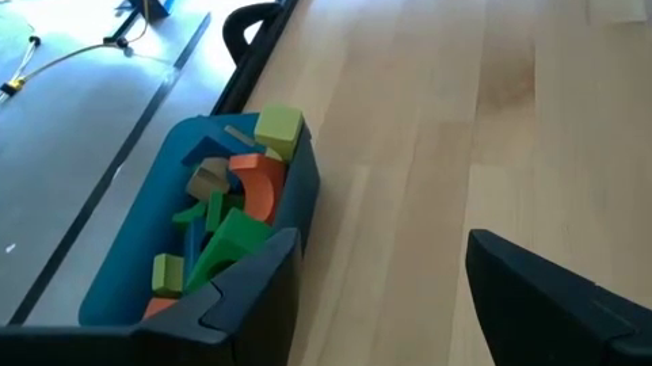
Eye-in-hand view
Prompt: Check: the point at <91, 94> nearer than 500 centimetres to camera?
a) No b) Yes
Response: b) Yes

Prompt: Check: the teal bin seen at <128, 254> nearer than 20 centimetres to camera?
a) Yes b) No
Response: b) No

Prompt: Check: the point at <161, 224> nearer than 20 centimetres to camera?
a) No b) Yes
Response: a) No

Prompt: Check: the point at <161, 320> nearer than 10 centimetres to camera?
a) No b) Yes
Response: b) Yes

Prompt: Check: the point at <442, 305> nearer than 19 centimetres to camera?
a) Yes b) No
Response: b) No

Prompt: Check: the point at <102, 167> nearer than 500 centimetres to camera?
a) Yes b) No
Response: a) Yes

